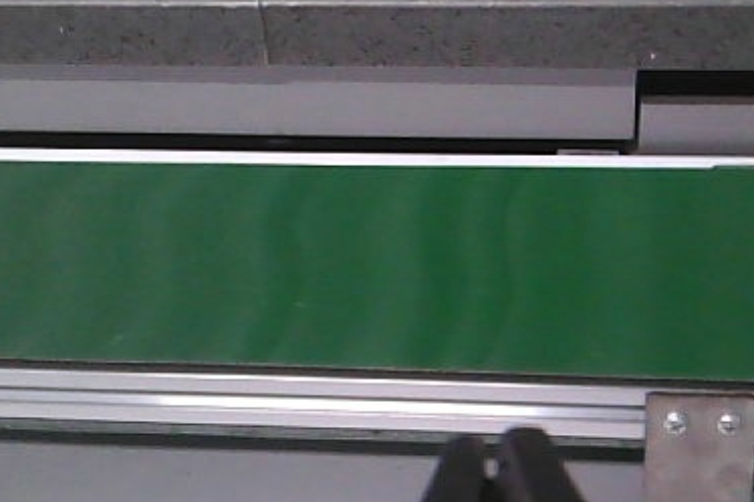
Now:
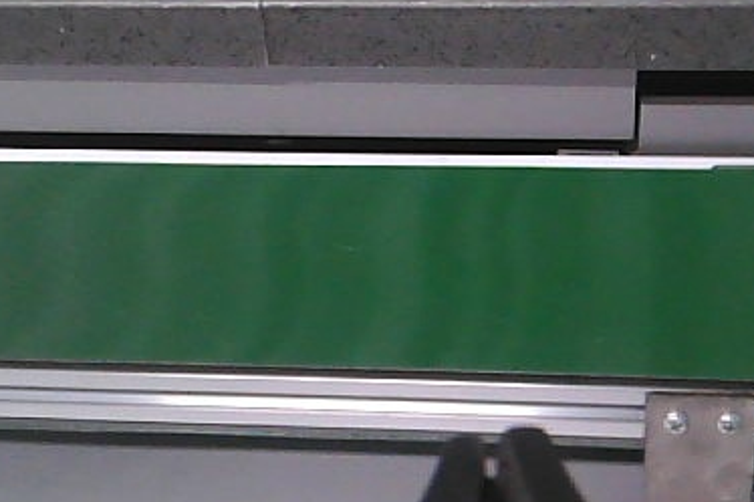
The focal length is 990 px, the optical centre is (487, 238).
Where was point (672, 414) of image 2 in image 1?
[672, 414]
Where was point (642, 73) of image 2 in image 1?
[641, 72]
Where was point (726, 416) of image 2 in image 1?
[726, 416]
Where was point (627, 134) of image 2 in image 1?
[627, 133]
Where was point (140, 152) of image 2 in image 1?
[139, 151]
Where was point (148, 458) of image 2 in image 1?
[146, 458]
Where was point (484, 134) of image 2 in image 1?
[484, 133]
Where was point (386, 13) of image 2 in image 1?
[385, 12]
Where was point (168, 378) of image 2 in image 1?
[166, 378]
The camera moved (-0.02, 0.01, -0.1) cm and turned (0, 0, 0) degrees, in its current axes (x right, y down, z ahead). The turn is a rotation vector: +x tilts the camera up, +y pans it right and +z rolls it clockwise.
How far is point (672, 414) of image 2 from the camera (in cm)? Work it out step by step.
Same point in image 1: (672, 414)
Lens distortion: small
Without the rotation = (672, 414) rotated by (0, 0, 0) degrees = (672, 414)
Disparity in x = 672 - 672 = 0 px, too small to triangulate
Estimated depth ~ 30.5 cm
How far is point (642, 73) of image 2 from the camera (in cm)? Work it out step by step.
Same point in image 1: (641, 72)
Lens distortion: small
Without the rotation = (641, 72) rotated by (0, 0, 0) degrees = (641, 72)
Disparity in x = 641 - 642 = -1 px, too small to triangulate
Estimated depth ~ 60.3 cm
